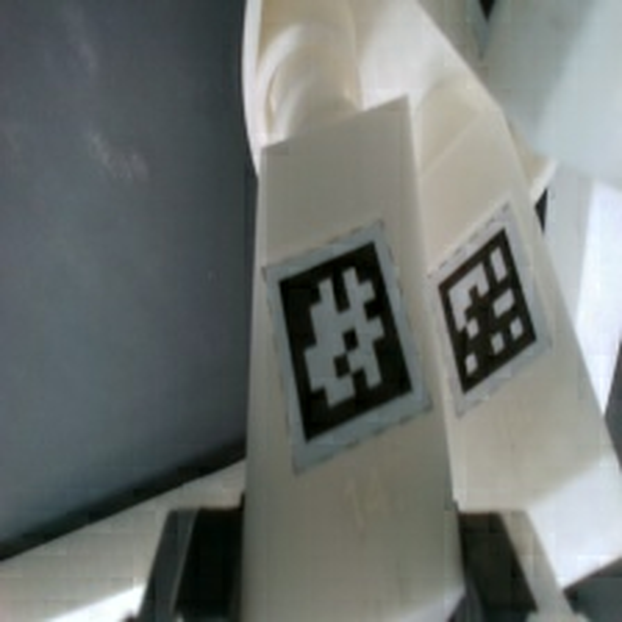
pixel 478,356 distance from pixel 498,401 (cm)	0.9
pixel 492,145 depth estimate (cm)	13.1
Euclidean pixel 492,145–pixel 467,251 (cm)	2.0
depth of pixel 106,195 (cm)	17.1
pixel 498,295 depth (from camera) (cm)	12.1
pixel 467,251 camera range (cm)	12.9
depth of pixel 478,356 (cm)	12.1
